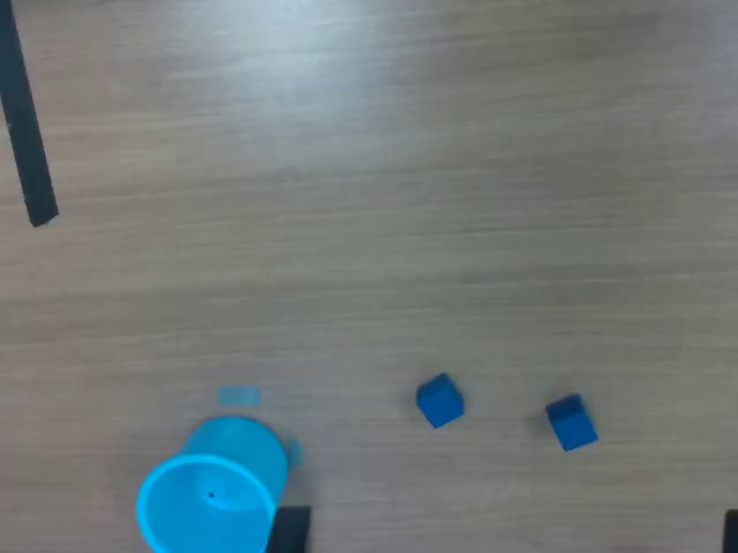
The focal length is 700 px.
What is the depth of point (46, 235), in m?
0.518
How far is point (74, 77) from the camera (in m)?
0.481
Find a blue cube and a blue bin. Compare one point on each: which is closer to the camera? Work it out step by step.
Blue cube: at (439, 398), depth ~ 49.6 cm
Blue bin: at (211, 500), depth ~ 56.1 cm
Depths: 49.6 < 56.1
Answer: blue cube
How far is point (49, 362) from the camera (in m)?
0.548
